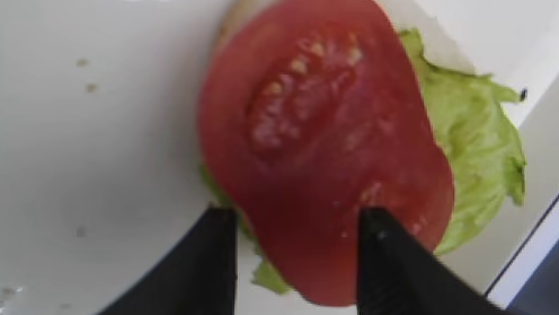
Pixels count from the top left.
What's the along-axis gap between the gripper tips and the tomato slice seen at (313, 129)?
1.5 cm
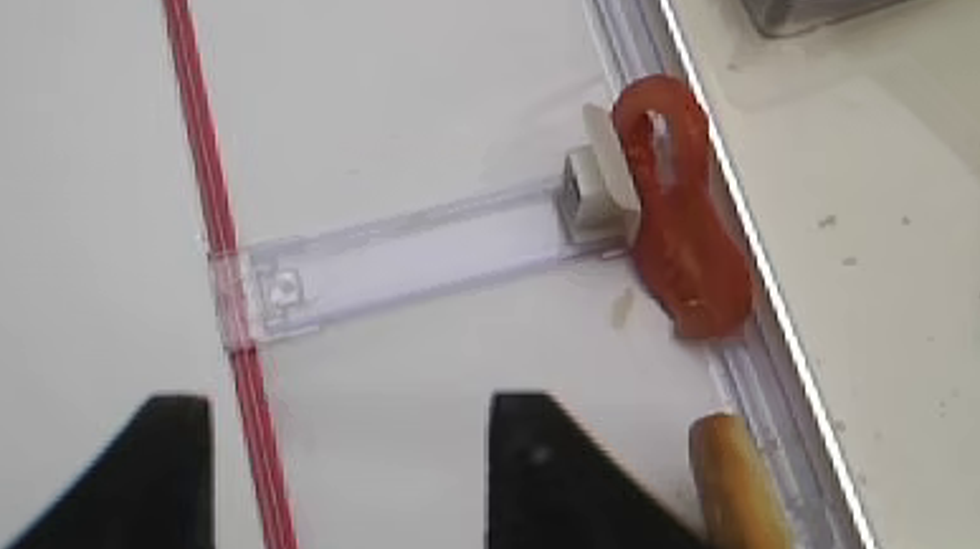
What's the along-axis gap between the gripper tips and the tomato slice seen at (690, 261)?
28.4 cm
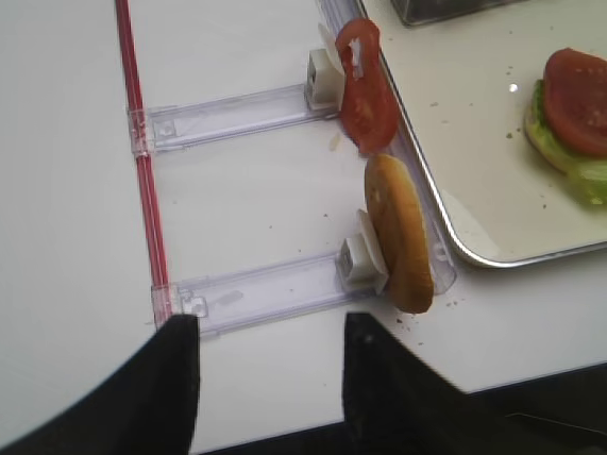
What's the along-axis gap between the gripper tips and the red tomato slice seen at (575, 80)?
25.3 cm
